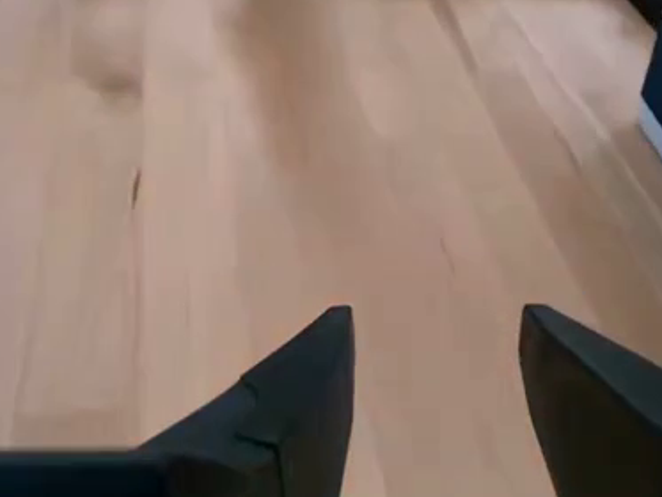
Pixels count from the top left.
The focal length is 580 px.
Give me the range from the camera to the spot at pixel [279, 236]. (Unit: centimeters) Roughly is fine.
Approximately 31 centimeters
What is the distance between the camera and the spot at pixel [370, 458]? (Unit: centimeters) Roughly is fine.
Approximately 24 centimeters
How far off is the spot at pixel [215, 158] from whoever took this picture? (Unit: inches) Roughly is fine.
Approximately 13 inches
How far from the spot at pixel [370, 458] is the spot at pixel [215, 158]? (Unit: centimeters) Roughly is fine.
Approximately 19 centimeters
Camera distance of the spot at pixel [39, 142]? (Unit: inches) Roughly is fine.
Approximately 13 inches
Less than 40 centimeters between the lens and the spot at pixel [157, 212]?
Yes
